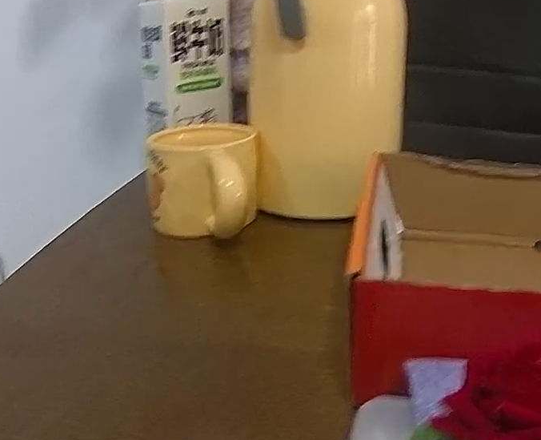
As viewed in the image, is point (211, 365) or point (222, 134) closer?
point (211, 365)

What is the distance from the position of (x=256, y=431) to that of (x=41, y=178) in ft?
2.366

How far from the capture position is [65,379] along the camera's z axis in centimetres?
31.4

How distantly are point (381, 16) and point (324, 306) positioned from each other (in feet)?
0.837

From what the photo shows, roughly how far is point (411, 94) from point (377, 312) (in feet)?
1.356

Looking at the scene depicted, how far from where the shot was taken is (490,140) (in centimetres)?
60.0

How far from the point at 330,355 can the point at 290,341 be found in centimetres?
2.8

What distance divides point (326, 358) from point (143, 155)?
568 millimetres

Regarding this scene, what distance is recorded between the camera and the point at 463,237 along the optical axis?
0.460 metres

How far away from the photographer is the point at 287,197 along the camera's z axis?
20.53 inches

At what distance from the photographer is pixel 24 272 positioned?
453 millimetres

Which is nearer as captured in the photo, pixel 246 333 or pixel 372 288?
pixel 372 288

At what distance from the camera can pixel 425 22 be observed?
58.8 cm

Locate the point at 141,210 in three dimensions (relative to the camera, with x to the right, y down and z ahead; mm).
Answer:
(-125, -11, 568)

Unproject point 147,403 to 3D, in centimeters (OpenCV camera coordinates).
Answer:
(-6.5, 9.1, 29.2)

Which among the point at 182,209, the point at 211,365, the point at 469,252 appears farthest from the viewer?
the point at 182,209

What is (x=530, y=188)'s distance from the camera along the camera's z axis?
43.7 centimetres

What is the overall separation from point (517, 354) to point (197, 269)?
29.5 centimetres

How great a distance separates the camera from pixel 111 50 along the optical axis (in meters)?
0.784

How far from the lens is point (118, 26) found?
77.2 cm

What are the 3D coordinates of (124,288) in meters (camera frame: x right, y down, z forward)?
(-0.105, 0.045, 0.416)

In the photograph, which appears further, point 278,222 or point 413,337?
point 278,222

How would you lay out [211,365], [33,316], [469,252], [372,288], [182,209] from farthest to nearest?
[182,209] → [469,252] → [33,316] → [211,365] → [372,288]
